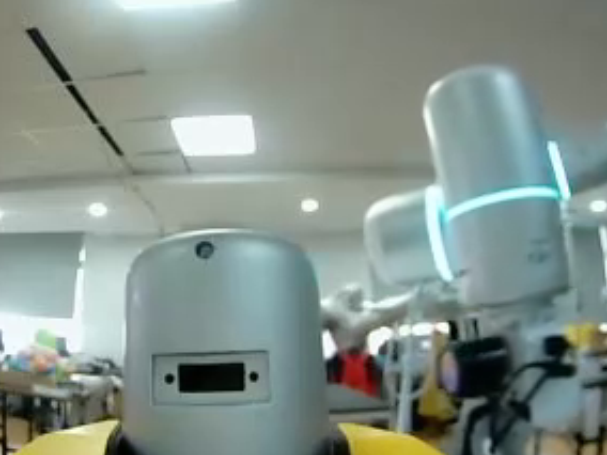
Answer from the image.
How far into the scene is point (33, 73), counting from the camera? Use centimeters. 242 centimeters.
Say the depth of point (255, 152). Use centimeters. 389 centimeters.
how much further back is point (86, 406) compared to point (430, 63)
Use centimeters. 48 centimeters.
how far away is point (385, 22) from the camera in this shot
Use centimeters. 236 centimeters.
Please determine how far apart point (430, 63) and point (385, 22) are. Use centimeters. 52 centimeters.
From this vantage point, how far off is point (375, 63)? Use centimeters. 273 centimeters.
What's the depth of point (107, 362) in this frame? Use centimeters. 443 centimeters.
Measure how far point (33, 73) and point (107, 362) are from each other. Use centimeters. 322 centimeters.
